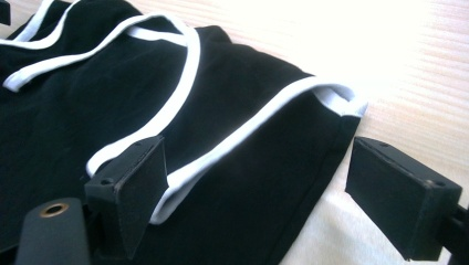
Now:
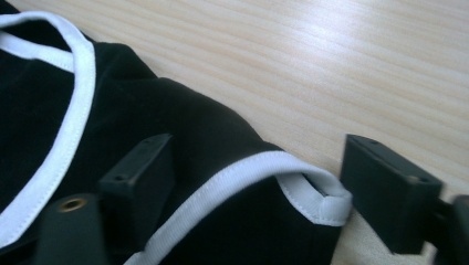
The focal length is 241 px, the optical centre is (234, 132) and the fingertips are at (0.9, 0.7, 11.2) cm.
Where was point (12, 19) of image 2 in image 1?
[143, 18]
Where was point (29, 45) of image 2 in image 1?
[154, 33]
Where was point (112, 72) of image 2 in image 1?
[208, 40]
